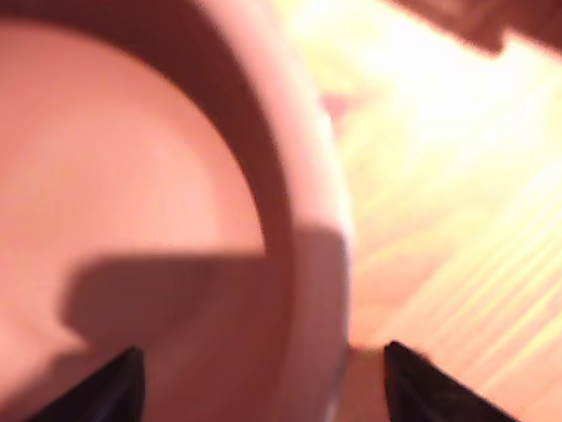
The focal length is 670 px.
In terms of depth, which comes first from the camera: the surface at column 456, row 407 or the surface at column 497, row 396?
[A] the surface at column 456, row 407 [B] the surface at column 497, row 396
A
9 inches — is the surface at column 419, row 421 closer than that to the camera?
[A] No [B] Yes
B
ok so the surface at column 89, row 415 and the surface at column 485, row 385, which one is further away from the camera in this shot
[A] the surface at column 485, row 385 [B] the surface at column 89, row 415
A
Say how far the surface at column 89, row 415 is from the surface at column 485, row 385.
[A] 18.7 inches [B] 31.5 inches [C] 6.6 inches [D] 11.1 inches
C
